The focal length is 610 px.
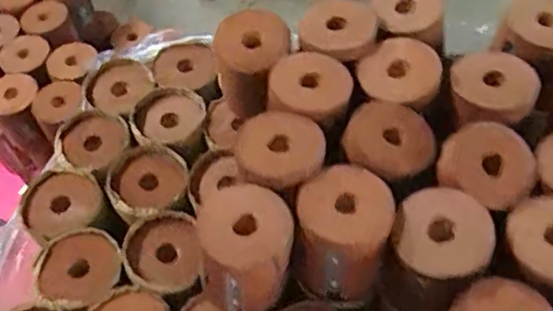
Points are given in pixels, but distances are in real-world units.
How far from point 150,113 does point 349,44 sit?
24.8 cm

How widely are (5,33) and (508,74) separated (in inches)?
30.18

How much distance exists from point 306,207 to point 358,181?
53mm

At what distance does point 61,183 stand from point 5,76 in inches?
13.58

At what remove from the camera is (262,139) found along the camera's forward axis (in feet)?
1.79

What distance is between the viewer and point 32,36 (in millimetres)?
969

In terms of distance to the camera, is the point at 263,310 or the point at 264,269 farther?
the point at 263,310

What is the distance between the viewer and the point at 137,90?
0.74m

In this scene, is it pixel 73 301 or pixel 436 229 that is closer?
pixel 436 229

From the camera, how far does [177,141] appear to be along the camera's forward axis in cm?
69.0

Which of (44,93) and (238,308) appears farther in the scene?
(44,93)

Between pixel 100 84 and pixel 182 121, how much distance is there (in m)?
0.12

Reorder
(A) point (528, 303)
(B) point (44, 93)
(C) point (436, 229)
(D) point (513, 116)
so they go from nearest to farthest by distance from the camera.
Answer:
(A) point (528, 303) < (C) point (436, 229) < (D) point (513, 116) < (B) point (44, 93)

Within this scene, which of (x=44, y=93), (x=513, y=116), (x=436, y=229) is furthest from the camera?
(x=44, y=93)

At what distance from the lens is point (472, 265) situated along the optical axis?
47.8cm

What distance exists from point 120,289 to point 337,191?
0.23 metres

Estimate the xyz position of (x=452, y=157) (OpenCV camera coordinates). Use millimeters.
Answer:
(160, 2, 563)

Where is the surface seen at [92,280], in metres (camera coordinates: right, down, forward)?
(-0.181, 0.123, 0.600)

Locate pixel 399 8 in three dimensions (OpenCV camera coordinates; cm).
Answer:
(12.9, -15.4, 64.8)

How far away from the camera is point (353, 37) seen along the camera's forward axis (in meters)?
0.62

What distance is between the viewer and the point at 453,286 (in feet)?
1.70

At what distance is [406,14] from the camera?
0.66m

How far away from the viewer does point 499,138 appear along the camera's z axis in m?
0.54
